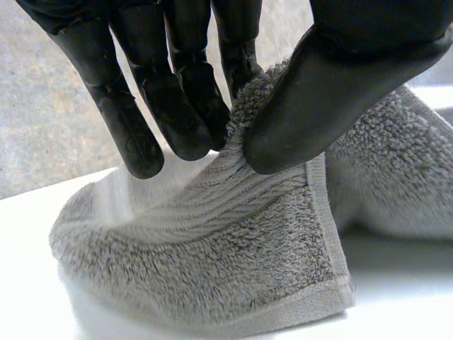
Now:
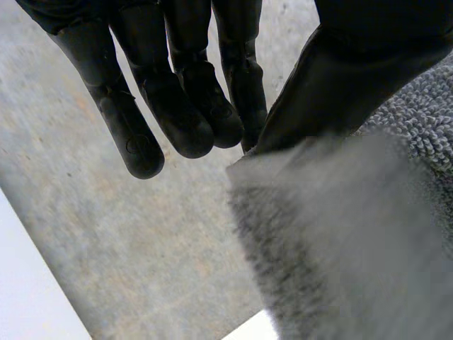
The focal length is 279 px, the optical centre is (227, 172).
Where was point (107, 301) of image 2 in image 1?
out of view
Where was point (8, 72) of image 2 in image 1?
out of view
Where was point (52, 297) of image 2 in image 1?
out of view
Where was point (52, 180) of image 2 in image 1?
out of view
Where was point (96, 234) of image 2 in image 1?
out of view
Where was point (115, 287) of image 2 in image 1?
out of view
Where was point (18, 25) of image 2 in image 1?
out of view
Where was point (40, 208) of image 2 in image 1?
out of view
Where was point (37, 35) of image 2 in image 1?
out of view
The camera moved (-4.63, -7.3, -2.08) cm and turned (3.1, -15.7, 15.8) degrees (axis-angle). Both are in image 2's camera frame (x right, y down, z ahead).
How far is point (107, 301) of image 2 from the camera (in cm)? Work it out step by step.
Same point in image 1: out of view, so can't triangulate
Estimated depth ≈ 62.7 cm
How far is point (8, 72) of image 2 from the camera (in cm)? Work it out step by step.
Same point in image 1: out of view, so can't triangulate
Estimated depth ≈ 55.7 cm
